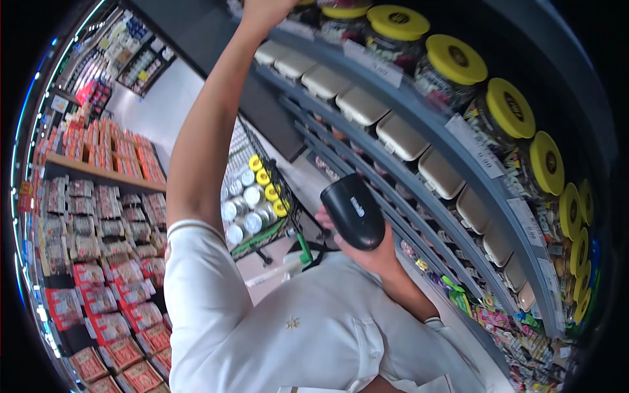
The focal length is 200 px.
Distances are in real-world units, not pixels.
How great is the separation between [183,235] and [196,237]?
1.5cm

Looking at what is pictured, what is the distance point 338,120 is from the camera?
479 mm

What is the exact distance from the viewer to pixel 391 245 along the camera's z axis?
0.933 ft

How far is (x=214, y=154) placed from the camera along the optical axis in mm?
217

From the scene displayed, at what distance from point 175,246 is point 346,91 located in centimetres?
44.9

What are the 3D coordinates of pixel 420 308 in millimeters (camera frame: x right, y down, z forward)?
(207, 209, 326)

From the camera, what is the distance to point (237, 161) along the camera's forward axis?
1.19m

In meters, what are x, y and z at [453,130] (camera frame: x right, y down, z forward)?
(0.178, -0.096, 0.205)

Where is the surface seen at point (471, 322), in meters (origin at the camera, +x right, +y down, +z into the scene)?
(1.202, 0.921, 1.007)

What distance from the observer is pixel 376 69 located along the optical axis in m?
0.23

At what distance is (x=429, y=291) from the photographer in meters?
1.38

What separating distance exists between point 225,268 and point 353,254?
0.548 ft

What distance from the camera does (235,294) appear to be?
0.20 m

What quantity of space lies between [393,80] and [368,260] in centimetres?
25.5

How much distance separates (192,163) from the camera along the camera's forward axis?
0.20 meters

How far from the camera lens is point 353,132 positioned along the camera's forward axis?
0.47m

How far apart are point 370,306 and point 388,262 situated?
7.4 cm

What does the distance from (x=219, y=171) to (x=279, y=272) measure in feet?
1.48
